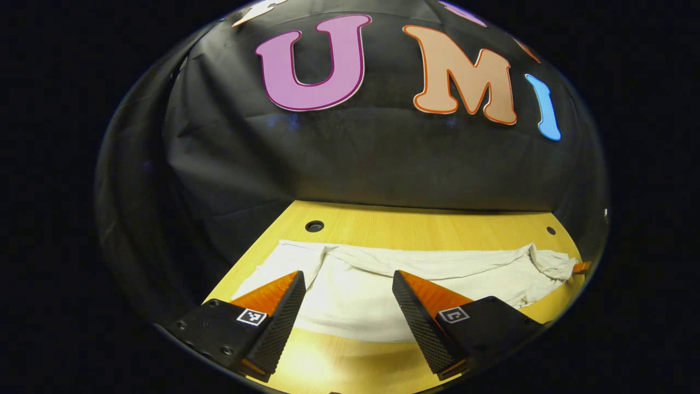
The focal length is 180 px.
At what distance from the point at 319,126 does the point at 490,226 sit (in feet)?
1.852

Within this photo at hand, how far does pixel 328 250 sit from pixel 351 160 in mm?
248

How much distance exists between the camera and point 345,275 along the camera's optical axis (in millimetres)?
313

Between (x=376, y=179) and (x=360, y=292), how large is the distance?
0.308 meters

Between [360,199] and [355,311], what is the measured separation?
1.125 ft

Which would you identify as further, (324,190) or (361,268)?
(324,190)

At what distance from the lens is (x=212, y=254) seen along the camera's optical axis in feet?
1.714

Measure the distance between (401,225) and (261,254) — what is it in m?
0.375

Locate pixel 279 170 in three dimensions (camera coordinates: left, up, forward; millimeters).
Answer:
(212, 101, 489)

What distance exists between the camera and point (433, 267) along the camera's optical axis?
11.63 inches

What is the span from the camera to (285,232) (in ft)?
1.492

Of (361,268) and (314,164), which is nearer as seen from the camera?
(361,268)

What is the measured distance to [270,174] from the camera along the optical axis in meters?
0.503

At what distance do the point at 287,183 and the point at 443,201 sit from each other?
1.527ft

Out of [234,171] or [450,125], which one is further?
[234,171]

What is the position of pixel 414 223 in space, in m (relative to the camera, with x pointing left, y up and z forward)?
(-0.176, -0.073, 0.451)

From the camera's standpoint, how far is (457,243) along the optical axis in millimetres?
362

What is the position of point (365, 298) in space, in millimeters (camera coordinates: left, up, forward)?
(-27, -198, 264)

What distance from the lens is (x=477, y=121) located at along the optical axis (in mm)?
272

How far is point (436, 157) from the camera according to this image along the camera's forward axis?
1.186 feet

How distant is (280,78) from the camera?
295 millimetres
